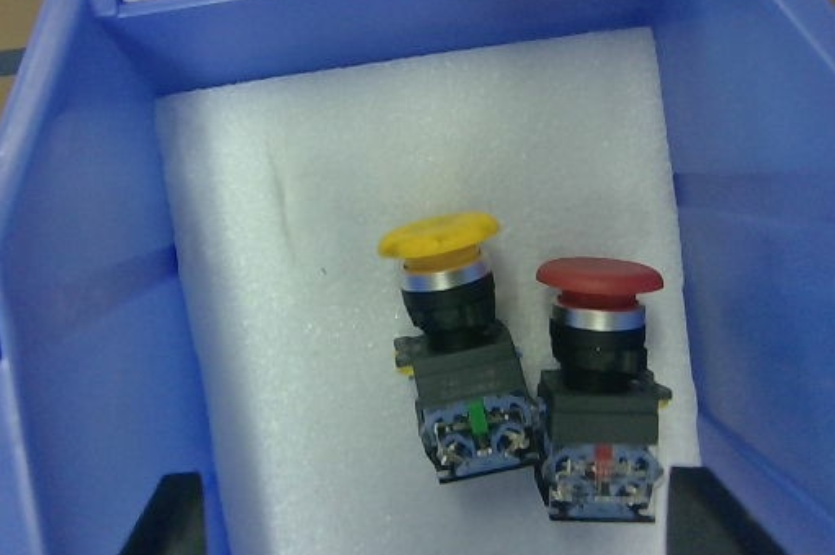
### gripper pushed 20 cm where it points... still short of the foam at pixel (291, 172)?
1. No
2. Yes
1

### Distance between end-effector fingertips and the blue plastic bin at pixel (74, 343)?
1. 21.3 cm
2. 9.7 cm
2

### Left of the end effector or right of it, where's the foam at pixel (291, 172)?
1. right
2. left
2

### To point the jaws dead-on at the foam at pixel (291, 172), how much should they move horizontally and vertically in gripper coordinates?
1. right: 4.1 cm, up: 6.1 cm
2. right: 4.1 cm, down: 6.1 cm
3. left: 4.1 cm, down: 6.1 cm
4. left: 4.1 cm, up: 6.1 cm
4

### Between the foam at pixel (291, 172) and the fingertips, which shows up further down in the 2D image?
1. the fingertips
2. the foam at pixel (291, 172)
1

